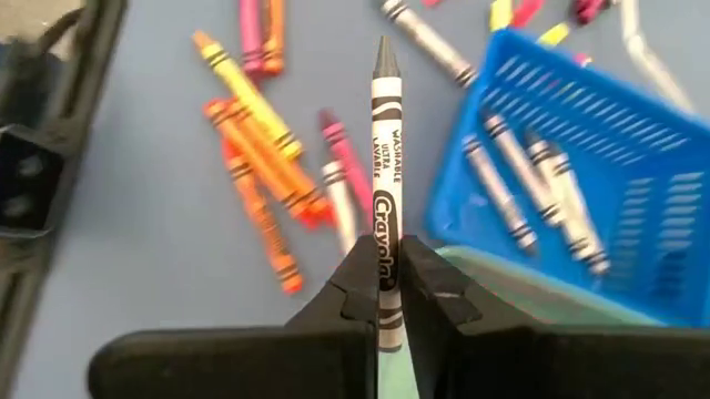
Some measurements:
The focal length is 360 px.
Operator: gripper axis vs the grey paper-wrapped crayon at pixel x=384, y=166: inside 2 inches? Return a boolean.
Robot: true
